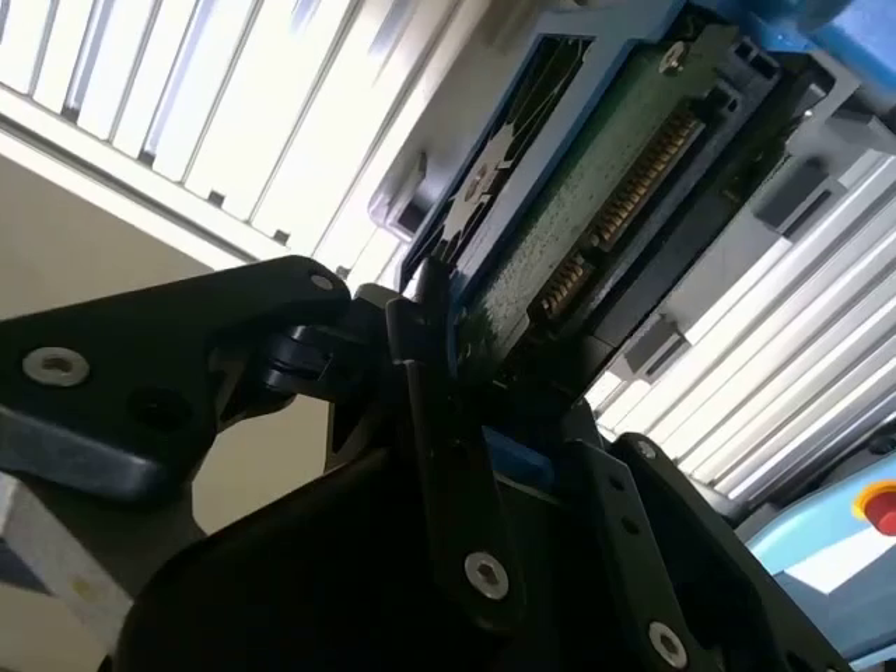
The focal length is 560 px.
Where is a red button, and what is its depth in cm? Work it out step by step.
Pixel: (882, 504)
Edges: (879, 493), (879, 531)
Size in pixels = 531 - 493 = 38 px
True size: about 2.5 cm
Distance from the camera = focal length * true size / size in pixels = 560 * 2.5 / 38 = 36.8 cm
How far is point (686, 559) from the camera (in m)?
0.10
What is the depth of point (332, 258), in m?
0.33
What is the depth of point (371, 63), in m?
0.28
